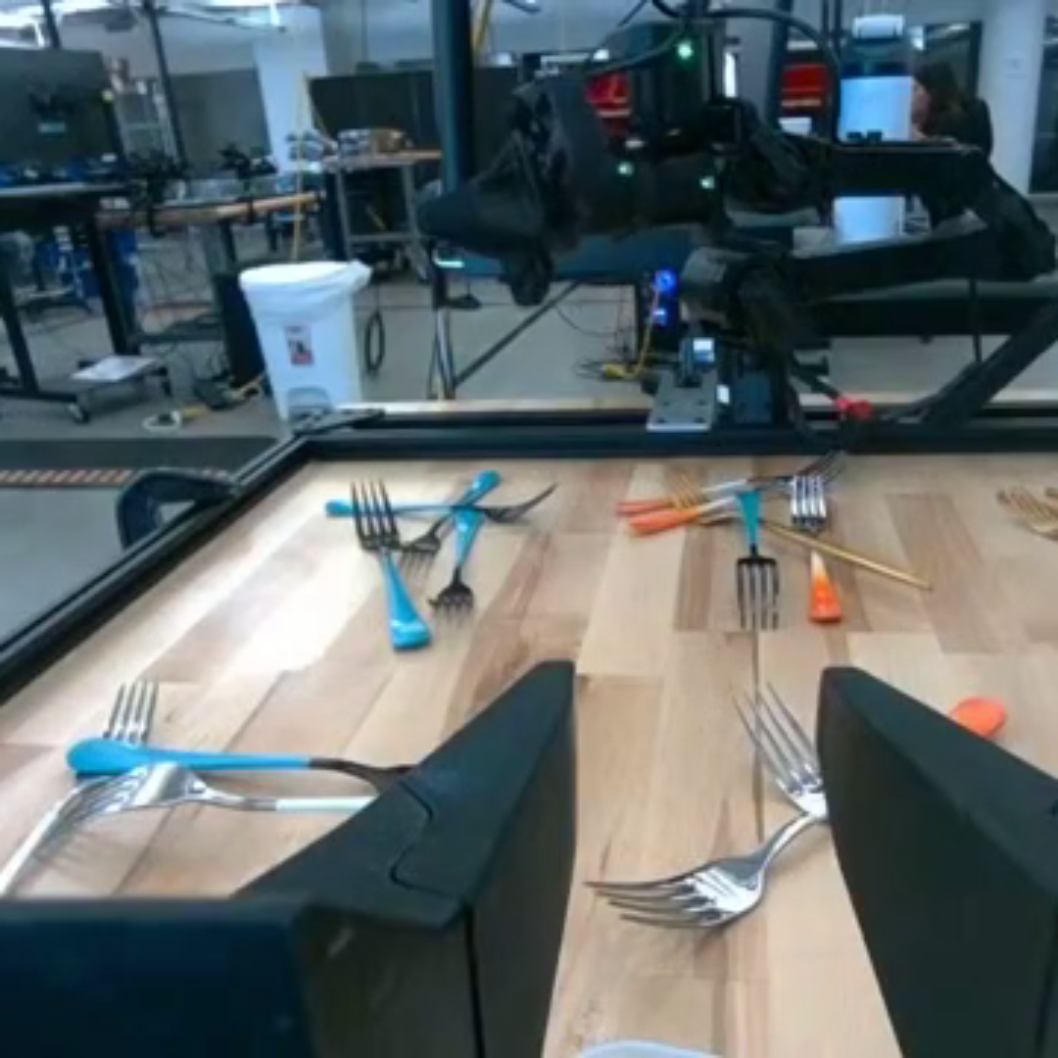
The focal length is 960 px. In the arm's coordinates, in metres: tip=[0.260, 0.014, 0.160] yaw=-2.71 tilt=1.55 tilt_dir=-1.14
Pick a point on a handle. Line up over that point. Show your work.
Handle: pixel (407, 627)
Spot straight below the gripper: below the image
Gap right in the image: about -0.125 m
Gap up in the image: about 0.349 m
Image right, in the arm's axes = (cos(yaw), sin(yaw)) = (cos(-2.71), sin(-2.71)) = (-0.908, -0.418)
Image up, in the arm's axes = (-sin(yaw), cos(yaw)) = (0.418, -0.908)
Move = gap right * image right + gap up * image up = -0.125 * (-0.908, -0.418) + 0.349 * (0.418, -0.908) = (0.259, -0.265) m
New position = tip + move = (0.260, 0.014) + (0.259, -0.265) = (0.519, -0.251) m
Distance to move = sqrt(0.259^2 + (-0.265)^2) = 0.371 m
Lined up before moving (within 0.02 m)? 0.371 >= 0.02, so no
